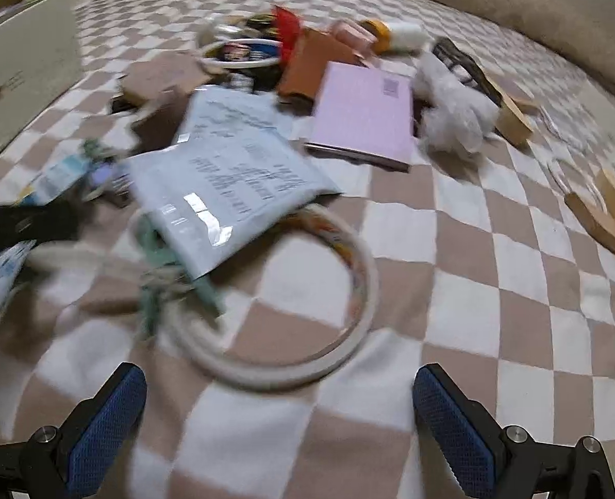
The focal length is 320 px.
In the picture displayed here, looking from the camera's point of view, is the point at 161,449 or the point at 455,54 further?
the point at 455,54

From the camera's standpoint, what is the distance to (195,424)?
0.09 meters

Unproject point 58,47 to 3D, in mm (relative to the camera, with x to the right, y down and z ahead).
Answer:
(-245, -218, 200)

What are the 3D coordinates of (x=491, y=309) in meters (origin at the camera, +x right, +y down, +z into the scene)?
(0.090, 0.027, 0.134)

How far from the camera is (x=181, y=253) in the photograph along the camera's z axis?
0.11 m

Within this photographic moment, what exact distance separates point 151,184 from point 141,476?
0.387ft

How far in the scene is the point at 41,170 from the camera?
169 mm

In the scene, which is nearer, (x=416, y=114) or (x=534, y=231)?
(x=534, y=231)

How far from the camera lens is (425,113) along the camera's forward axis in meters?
0.19

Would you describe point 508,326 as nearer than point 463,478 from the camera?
No

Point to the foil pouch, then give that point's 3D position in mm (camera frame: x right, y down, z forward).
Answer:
(204, 214), at (-41, -14, 123)

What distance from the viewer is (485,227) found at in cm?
16.5

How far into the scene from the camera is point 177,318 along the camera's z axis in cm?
11.0

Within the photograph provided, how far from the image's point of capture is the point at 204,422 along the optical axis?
3.71 inches

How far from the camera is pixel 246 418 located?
0.318 feet

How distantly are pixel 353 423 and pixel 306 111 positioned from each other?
0.20 m

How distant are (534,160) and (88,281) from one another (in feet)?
1.10

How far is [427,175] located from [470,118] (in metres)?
0.05
